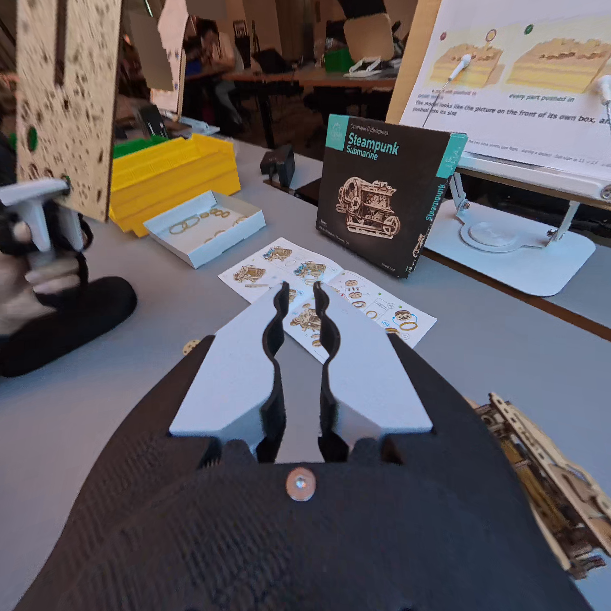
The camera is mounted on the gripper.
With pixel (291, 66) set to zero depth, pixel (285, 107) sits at 96.4 inches.
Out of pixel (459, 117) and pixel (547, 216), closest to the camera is pixel (459, 117).
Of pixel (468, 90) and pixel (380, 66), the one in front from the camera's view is pixel (468, 90).
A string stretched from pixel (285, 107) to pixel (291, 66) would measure 114.2 inches.
